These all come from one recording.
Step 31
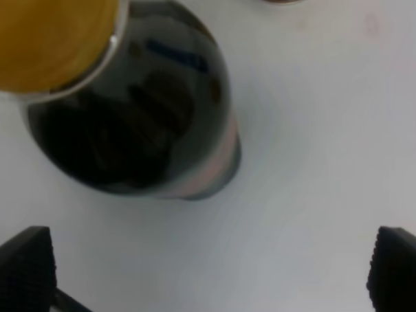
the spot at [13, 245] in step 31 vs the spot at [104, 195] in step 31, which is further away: spot at [104, 195] in step 31
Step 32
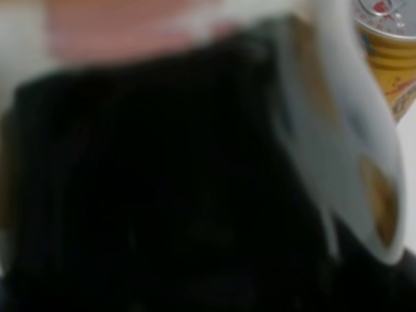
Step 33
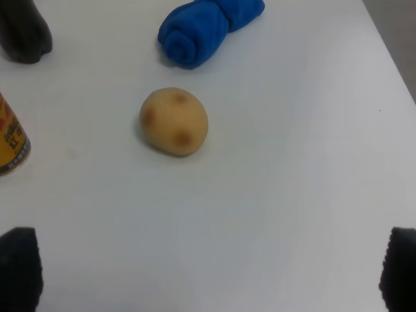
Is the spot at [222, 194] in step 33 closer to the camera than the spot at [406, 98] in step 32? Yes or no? no
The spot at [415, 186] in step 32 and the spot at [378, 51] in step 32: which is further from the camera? spot at [415, 186] in step 32
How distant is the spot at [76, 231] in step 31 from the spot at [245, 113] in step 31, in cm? 14.4
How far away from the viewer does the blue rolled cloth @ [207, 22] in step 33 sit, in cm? 49.2
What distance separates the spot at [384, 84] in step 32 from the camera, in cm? 19.8
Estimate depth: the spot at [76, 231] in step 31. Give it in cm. 29.0
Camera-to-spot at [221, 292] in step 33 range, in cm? 35.6
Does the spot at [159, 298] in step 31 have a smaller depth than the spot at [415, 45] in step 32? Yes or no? no
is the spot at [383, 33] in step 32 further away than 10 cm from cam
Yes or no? yes
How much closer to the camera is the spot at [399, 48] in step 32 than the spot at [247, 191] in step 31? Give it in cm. 10.7
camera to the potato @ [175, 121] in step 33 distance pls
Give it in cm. 40.7
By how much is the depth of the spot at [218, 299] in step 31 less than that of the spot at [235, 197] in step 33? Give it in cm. 13.4
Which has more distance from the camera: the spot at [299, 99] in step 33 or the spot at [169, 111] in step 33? spot at [299, 99] in step 33
